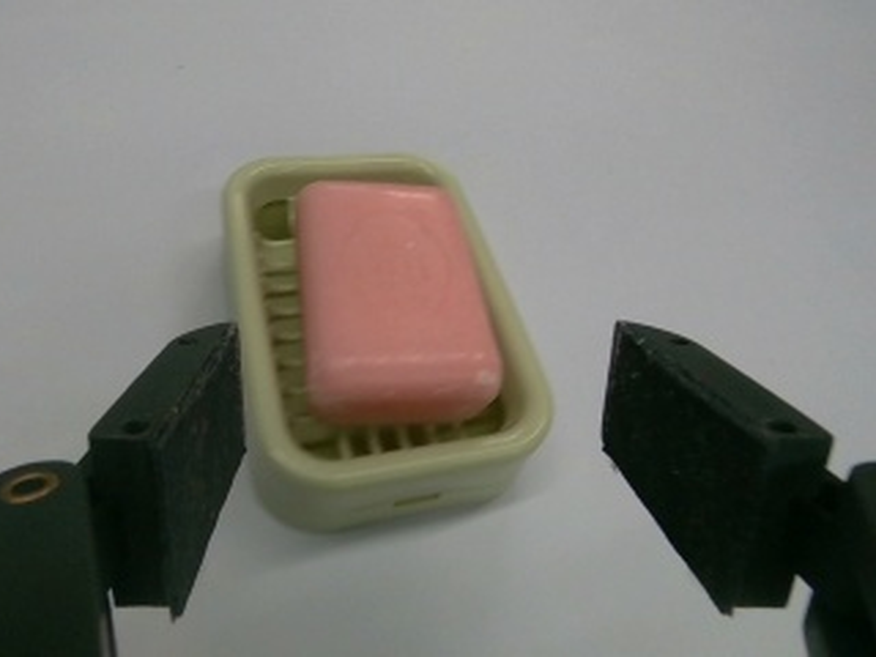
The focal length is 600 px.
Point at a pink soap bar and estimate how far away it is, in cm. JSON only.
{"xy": [403, 362], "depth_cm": 16.0}
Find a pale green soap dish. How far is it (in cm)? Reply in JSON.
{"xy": [338, 474], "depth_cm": 15.0}
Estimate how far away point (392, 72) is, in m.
0.308
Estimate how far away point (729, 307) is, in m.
0.247
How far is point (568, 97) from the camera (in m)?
0.318
